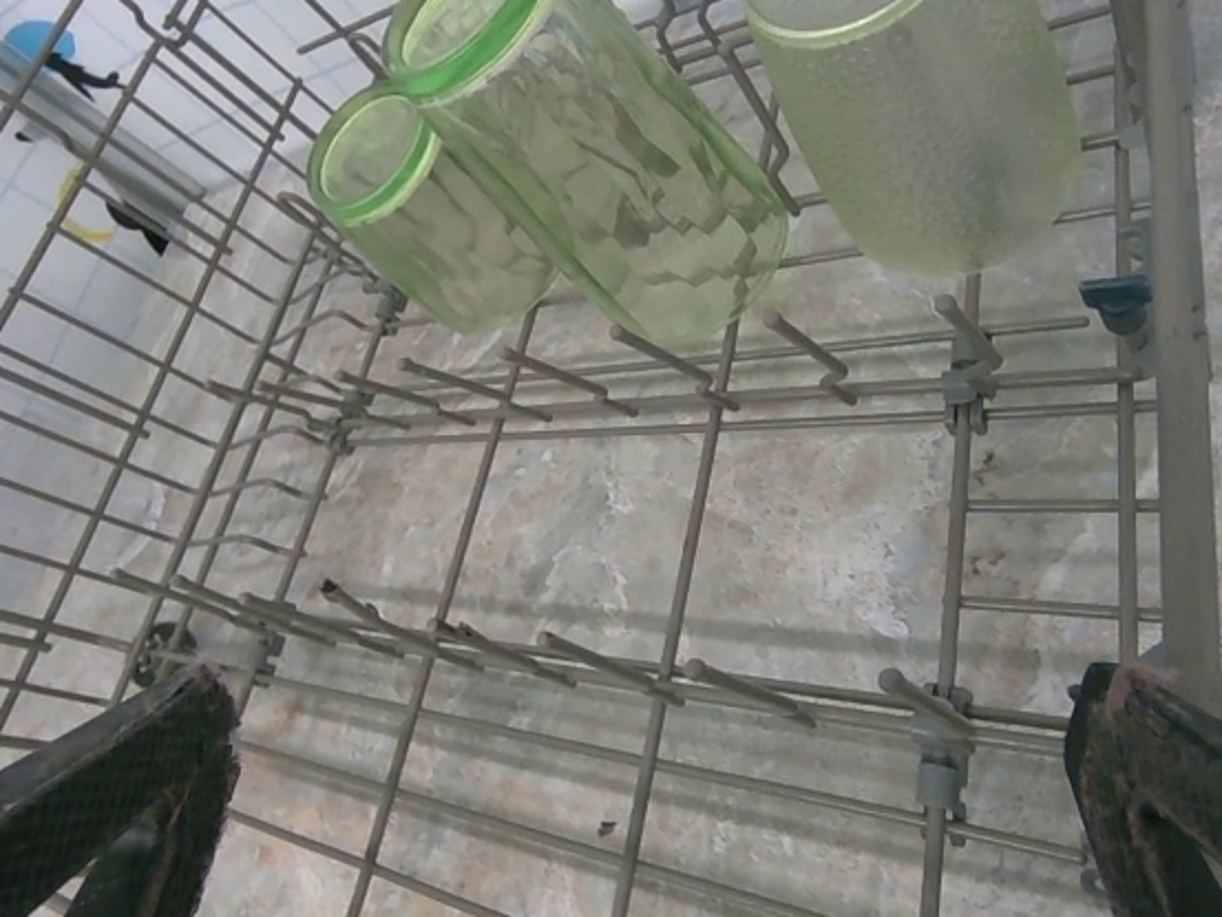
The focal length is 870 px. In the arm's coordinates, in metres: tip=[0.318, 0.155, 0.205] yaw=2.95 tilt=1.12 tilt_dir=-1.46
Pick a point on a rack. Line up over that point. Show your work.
Rack: pixel (701, 750)
Going straight down, the gripper lands at: (1026, 861)
Gap right in the image ≈ -0.097 m
Gap up in the image ≈ 0.039 m
Image right, in the arm's axes = (cos(yaw), sin(yaw)) = (cos(2.95), sin(2.95)) = (-0.982, 0.190)
Image up, in the arm's axes = (-sin(yaw), cos(yaw)) = (-0.190, -0.982)
Move = gap right * image right + gap up * image up = -0.097 * (-0.982, 0.190) + 0.039 * (-0.190, -0.982) = (0.088, -0.057) m
New position = tip + move = (0.318, 0.155) + (0.088, -0.057) = (0.406, 0.098) m
Length of the move = sqrt(0.088^2 + (-0.057)^2) = 0.105 m
Lined up to begin with (within 0.02 m)? 0.105 >= 0.02, so no
